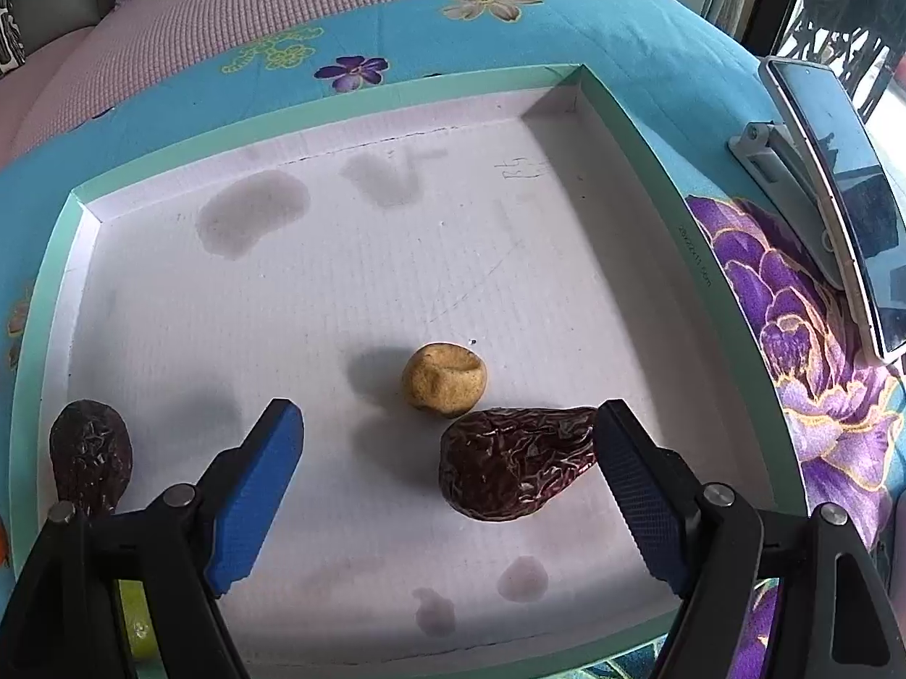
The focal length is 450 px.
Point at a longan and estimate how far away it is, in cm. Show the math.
Location: (445, 378)
Opposite edges: (406, 365), (485, 392)
Apparent span = √((485 − 406)² + (392 − 365)²) = 83 px
Physical span ≈ 2.6 cm
Distance = focal length × physical span ÷ apparent span = 450 × 2.6 ÷ 83 = 14.1 cm
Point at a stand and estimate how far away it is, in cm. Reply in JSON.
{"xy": [794, 182], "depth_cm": 19.0}
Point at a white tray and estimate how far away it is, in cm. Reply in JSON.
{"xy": [636, 138], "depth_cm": 17.4}
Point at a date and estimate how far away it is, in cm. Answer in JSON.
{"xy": [513, 471], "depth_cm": 11.5}
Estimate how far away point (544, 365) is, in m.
0.154
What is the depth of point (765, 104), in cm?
23.2
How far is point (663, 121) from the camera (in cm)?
21.9
